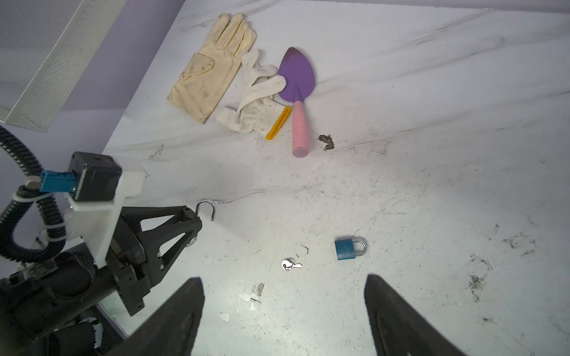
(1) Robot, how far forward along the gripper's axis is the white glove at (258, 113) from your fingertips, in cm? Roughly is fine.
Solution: 33
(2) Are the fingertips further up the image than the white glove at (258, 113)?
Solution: No
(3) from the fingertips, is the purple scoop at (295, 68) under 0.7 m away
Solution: Yes
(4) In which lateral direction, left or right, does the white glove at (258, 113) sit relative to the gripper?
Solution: left
